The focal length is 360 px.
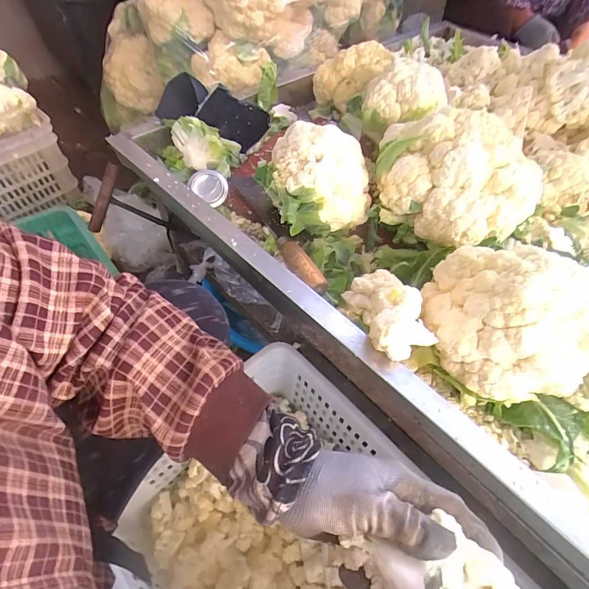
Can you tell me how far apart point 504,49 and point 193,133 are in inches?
22.36

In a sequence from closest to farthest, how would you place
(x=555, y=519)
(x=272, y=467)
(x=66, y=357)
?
(x=272, y=467) < (x=66, y=357) < (x=555, y=519)

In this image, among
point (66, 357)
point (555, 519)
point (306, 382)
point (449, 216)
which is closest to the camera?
point (66, 357)

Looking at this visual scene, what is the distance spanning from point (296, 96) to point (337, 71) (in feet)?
0.566

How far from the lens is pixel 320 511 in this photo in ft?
0.737

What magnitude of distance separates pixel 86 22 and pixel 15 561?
1453 millimetres

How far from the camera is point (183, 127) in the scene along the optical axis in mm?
609

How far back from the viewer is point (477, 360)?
14.27 inches

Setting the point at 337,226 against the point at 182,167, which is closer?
the point at 337,226

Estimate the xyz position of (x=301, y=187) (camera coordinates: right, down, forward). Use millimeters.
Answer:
(9, -140, 464)

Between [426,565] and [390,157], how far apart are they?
1.401 ft

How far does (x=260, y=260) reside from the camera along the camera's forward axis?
45.1 centimetres

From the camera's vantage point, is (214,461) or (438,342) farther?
(438,342)

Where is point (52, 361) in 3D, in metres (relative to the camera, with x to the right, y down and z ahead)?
(-0.170, 0.047, 0.249)

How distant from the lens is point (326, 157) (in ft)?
1.474

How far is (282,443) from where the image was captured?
0.799 ft

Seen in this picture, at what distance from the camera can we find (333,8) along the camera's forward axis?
2.706 ft

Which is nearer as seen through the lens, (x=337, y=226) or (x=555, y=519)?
(x=555, y=519)

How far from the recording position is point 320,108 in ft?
2.627

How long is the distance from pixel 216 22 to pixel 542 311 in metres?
0.934

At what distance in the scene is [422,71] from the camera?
51.6 cm

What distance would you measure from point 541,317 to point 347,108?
500 millimetres

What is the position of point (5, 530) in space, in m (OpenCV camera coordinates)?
(-0.153, 0.125, 0.189)
